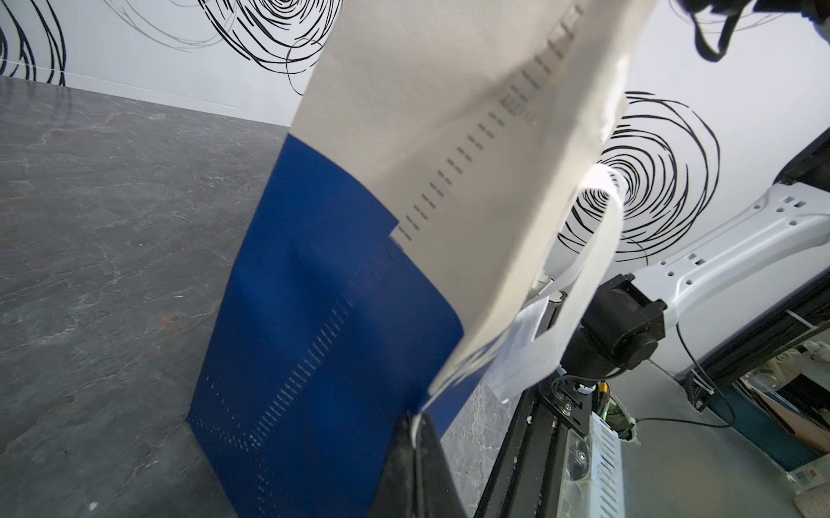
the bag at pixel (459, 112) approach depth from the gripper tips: 2.7cm
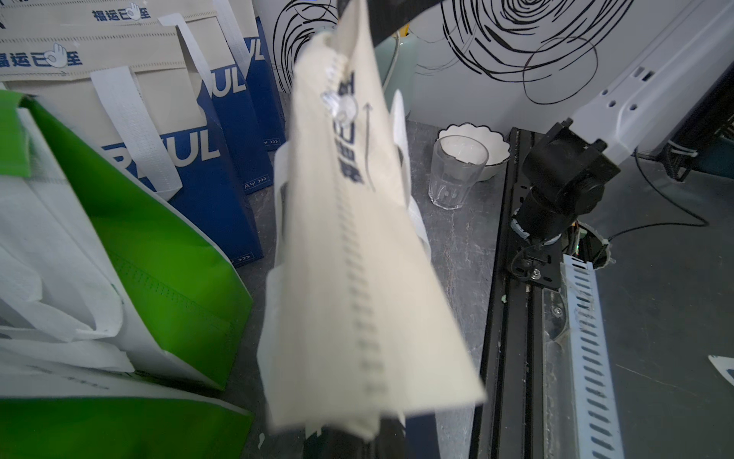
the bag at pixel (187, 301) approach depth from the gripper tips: 10.9cm
